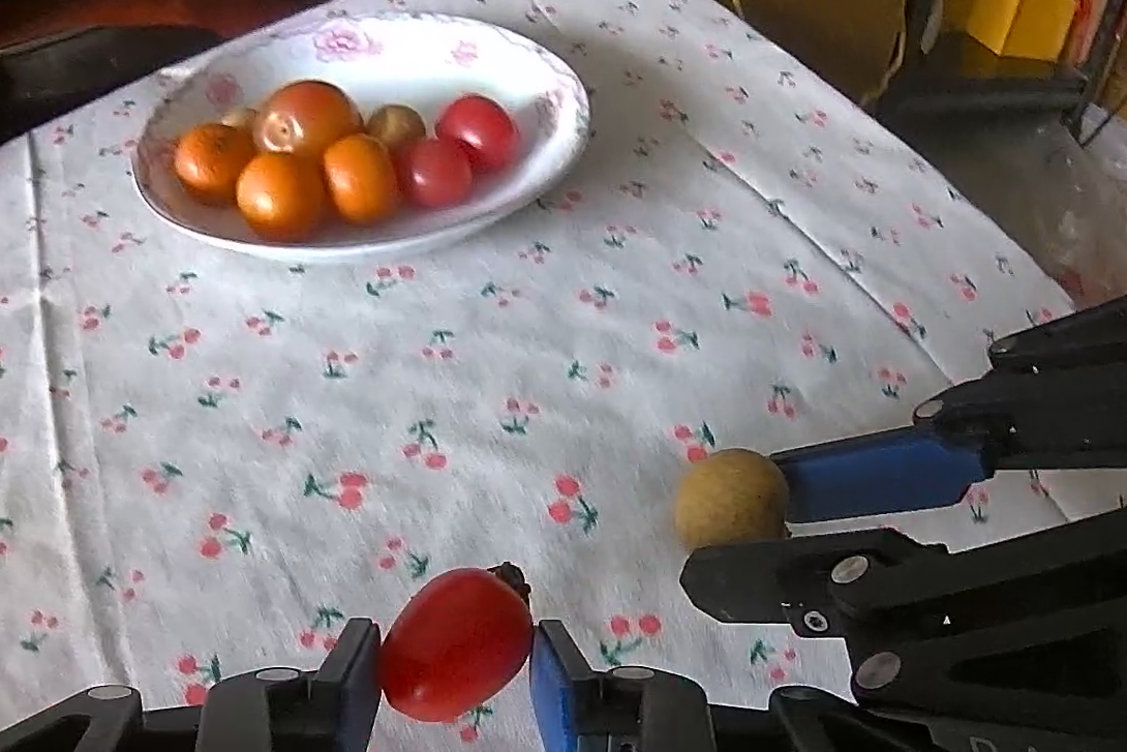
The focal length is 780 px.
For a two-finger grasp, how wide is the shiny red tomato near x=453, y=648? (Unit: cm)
2.5
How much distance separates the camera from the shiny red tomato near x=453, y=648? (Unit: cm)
14.6
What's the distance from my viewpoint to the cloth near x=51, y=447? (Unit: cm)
23.1
